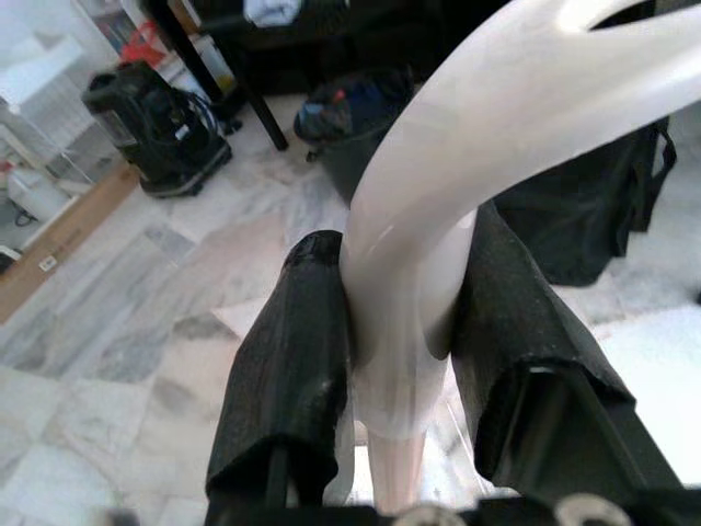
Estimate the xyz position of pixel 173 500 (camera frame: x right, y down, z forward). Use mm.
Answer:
(-339, 463, 842)

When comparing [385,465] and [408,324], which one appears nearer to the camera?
[408,324]

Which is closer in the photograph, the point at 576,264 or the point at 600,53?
the point at 600,53

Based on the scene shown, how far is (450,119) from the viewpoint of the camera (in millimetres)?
92

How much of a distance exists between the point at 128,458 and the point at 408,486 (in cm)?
99.8

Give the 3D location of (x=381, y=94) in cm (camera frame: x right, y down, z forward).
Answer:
(6.6, -35.5, 96.8)

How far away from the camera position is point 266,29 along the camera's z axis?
3.440ft

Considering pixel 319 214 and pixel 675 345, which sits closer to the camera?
pixel 675 345

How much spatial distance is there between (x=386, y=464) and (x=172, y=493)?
89.9 cm

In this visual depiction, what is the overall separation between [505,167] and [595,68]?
0.022 metres

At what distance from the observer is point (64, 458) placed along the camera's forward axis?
3.252 ft

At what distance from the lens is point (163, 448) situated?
0.915 meters

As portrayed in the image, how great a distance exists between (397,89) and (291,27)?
288 mm

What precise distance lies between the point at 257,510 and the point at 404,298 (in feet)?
0.162

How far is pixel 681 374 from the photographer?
0.693m

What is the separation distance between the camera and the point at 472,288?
0.069m

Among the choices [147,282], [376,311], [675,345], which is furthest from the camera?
[147,282]

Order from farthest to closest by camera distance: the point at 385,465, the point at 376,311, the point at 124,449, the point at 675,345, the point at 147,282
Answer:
the point at 147,282, the point at 124,449, the point at 675,345, the point at 385,465, the point at 376,311

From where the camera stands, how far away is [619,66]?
77 millimetres

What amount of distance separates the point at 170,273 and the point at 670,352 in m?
1.189

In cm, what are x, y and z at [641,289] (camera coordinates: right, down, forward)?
(52.8, 5.9, 80.4)

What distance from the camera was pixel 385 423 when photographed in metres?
0.105

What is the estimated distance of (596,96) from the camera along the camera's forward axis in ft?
0.260
